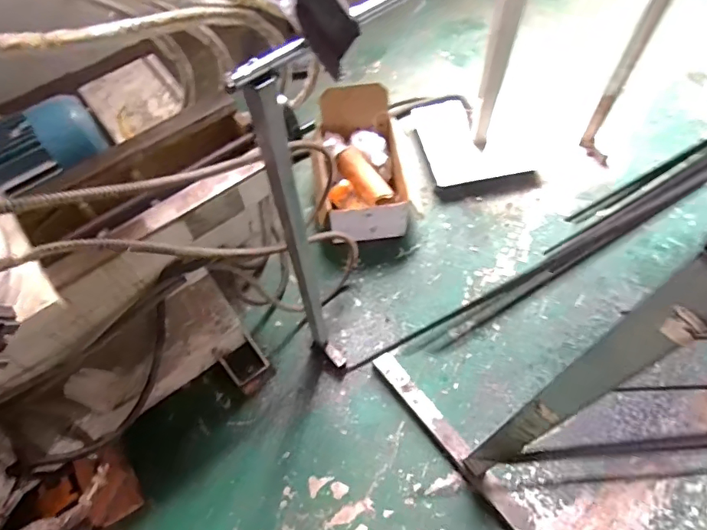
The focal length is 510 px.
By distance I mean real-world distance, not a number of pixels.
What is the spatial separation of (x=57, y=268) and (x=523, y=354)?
125.1 cm

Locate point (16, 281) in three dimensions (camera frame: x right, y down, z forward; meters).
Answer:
(-0.628, 0.031, 0.951)

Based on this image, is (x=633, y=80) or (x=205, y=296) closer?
(x=205, y=296)

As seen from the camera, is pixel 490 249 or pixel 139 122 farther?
pixel 490 249

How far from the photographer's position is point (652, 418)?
4.815ft

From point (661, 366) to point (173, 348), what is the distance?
1381 mm

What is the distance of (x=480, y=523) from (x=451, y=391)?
343 mm

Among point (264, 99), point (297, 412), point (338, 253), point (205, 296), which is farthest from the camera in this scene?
point (338, 253)

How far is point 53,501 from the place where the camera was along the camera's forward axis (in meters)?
1.240

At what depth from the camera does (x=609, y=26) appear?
2.236 metres

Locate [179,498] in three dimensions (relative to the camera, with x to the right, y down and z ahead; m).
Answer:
(-0.456, 0.614, 1.340)

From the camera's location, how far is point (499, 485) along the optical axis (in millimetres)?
1331

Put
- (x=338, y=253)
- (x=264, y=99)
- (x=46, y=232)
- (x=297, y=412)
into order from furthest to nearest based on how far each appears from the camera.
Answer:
(x=338, y=253)
(x=297, y=412)
(x=46, y=232)
(x=264, y=99)

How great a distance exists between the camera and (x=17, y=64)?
1.632 metres

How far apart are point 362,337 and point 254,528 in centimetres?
58.8

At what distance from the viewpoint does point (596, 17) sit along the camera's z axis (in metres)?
2.252

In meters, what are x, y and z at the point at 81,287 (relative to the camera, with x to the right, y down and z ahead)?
(-0.563, 0.047, 1.057)

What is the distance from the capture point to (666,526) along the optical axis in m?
1.329

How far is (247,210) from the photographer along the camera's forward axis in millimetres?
1567

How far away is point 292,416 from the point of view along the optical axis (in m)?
1.448

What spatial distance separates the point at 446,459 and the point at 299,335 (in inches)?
21.40

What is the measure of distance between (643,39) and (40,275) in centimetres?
164.0

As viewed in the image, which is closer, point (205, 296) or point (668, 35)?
point (205, 296)
